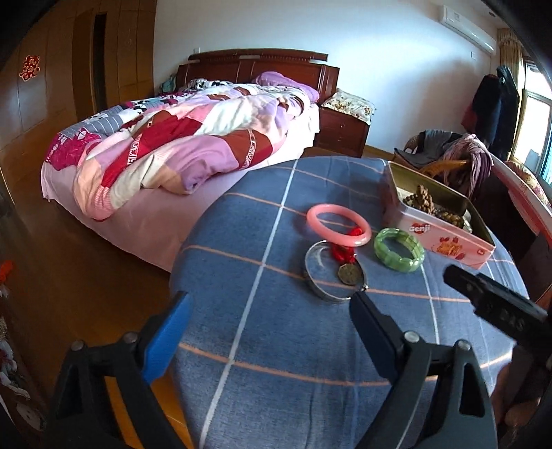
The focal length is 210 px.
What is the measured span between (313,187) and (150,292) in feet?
2.466

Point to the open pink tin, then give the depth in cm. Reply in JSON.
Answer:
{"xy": [444, 238], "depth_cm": 19.9}

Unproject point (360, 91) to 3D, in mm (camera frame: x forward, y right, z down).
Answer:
(1701, 960, -1528)

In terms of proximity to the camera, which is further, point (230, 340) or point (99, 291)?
point (99, 291)

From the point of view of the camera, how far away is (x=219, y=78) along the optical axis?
1886 mm

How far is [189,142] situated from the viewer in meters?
0.490

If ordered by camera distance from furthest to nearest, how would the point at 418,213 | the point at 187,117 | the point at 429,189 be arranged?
the point at 187,117 > the point at 429,189 > the point at 418,213

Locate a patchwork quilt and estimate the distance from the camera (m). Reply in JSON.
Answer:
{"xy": [179, 144], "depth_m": 0.482}

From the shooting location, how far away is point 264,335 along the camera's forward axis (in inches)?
5.26

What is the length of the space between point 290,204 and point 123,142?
716mm

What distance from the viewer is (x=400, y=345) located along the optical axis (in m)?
0.061

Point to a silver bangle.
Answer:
(331, 276)

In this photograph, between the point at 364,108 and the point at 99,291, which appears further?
the point at 364,108

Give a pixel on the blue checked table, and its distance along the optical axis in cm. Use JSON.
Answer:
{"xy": [276, 345], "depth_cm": 12.9}

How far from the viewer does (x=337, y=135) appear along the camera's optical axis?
72.08 inches

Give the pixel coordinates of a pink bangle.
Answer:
[338,224]

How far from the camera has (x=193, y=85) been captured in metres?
1.706

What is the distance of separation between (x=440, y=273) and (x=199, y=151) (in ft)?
1.764

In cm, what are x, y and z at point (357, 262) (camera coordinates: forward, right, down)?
(19.2, 8.6, 2.6)

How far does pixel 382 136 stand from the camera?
1.942 m

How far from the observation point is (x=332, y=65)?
5.300 ft

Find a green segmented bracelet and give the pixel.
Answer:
(399,249)

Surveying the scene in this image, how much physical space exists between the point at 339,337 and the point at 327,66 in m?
2.323
